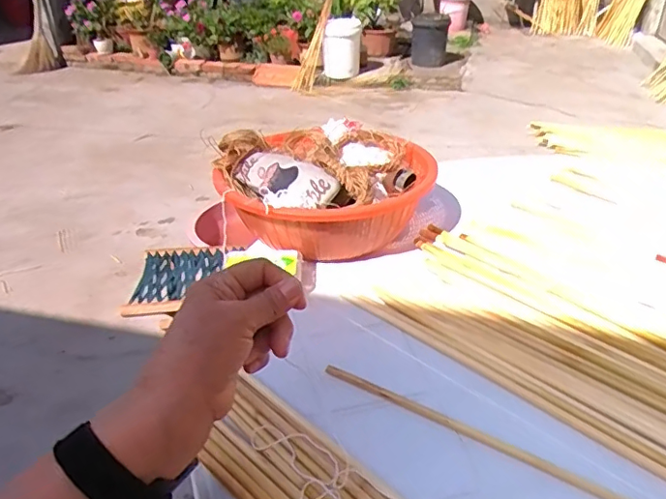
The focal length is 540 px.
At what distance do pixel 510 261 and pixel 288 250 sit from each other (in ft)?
0.839

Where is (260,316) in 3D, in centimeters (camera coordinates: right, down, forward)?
(-4.6, 4.3, 35.1)

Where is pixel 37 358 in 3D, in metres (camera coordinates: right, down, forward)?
(-0.789, 0.291, 1.487)

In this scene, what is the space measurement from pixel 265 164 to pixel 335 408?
29.3cm

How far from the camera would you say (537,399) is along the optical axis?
0.469 meters

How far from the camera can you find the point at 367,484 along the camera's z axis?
38.1 centimetres

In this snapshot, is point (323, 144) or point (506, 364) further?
point (323, 144)

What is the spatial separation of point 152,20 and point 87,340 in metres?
1.670

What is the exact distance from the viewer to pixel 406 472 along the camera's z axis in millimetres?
415

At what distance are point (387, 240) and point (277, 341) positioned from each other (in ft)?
0.991

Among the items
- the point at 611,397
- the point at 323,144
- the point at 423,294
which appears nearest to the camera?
the point at 611,397

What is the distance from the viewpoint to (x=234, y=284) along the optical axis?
0.355 meters

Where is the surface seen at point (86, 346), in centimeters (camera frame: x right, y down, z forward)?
(-68.8, 27.2, 155.3)

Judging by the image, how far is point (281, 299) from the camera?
0.364 m

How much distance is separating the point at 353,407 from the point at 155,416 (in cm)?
19.7

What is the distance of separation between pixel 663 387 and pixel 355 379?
0.261 meters

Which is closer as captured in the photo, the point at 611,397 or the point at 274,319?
the point at 274,319

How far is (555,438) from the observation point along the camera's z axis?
1.451ft

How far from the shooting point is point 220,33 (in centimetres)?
265.7

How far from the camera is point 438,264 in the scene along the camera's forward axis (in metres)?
0.627

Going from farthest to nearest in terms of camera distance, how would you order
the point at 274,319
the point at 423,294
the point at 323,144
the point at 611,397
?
1. the point at 323,144
2. the point at 423,294
3. the point at 611,397
4. the point at 274,319

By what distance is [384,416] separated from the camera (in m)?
0.450

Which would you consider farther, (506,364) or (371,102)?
(371,102)
